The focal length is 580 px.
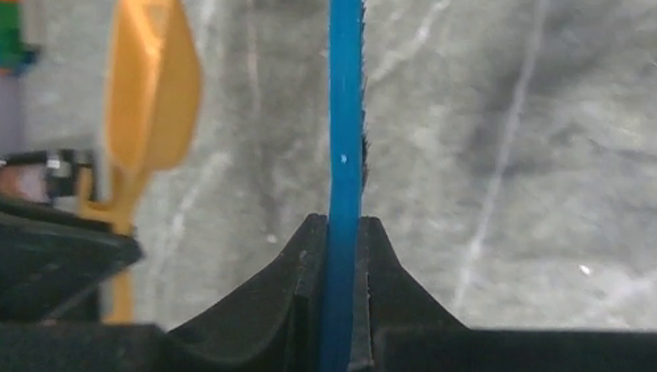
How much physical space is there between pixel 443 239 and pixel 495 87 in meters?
0.074

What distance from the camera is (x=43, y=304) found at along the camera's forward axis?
1.032ft

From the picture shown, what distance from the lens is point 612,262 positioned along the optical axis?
0.684 feet

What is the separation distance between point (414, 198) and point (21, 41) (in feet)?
1.913

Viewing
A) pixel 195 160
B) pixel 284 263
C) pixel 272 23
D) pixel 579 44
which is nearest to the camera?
pixel 284 263

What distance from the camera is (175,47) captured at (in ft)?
0.949

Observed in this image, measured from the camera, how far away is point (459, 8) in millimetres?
252

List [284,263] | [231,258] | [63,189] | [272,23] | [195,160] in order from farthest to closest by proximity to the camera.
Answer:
[63,189], [195,160], [231,258], [272,23], [284,263]

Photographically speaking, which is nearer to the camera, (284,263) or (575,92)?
(284,263)

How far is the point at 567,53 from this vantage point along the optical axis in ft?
0.709

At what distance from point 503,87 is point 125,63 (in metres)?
0.213

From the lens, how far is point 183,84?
0.966 ft

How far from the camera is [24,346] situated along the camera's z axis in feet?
0.117

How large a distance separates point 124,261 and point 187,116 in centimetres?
9.8

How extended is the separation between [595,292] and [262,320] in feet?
0.571

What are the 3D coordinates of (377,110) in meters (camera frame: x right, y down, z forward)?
(0.026, -0.039, 0.293)

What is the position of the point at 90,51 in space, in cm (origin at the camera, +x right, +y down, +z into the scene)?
(-23.3, -13.3, 57.5)

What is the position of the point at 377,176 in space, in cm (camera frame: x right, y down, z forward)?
(2.6, -0.5, 29.6)

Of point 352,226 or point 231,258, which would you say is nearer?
point 352,226

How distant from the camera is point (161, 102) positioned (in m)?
0.288

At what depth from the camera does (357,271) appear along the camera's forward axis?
108 mm

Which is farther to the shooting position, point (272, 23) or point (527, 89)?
point (272, 23)

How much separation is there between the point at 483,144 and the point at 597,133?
0.050 meters
